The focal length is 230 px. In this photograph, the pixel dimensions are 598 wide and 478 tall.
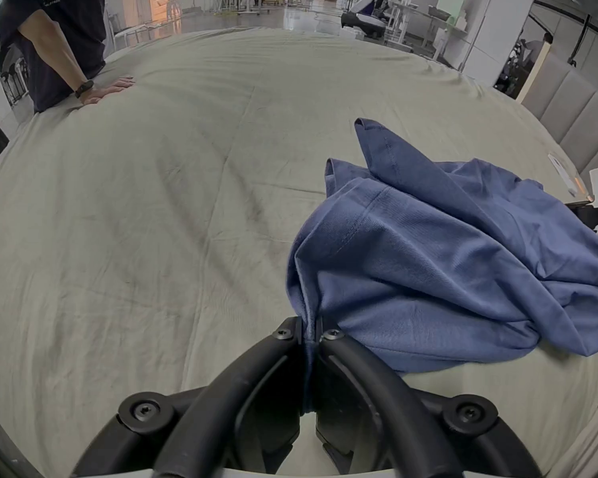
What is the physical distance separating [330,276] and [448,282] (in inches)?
3.21

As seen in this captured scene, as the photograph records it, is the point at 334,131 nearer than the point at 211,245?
No

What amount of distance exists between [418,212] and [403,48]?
13.170 ft

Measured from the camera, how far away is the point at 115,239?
0.519ft

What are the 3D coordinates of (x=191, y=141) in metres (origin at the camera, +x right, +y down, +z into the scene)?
(-0.123, -0.107, 0.221)

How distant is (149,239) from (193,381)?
0.114 m

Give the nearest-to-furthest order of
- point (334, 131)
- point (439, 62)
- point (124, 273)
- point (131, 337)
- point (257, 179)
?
point (131, 337), point (124, 273), point (257, 179), point (334, 131), point (439, 62)

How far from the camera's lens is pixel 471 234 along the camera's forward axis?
0.144 m

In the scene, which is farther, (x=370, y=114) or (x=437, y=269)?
(x=370, y=114)

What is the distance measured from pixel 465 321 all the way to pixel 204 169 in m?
0.263

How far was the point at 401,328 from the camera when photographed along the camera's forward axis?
0.434 feet

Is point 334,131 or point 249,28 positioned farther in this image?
point 249,28

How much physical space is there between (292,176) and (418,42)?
203.70 inches

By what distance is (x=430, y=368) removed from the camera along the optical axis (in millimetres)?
128

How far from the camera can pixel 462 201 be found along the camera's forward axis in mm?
162

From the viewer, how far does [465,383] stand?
12.3cm

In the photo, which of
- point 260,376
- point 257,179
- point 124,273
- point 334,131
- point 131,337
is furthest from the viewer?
point 334,131

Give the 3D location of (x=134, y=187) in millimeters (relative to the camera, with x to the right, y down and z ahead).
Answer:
(-166, -48, 186)

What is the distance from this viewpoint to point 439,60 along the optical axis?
2376 millimetres

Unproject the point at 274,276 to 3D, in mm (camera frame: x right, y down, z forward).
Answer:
(-18, 26, 159)

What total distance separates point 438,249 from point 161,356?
20.8 cm

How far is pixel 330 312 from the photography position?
0.128 m

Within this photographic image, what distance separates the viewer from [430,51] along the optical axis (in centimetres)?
266.4
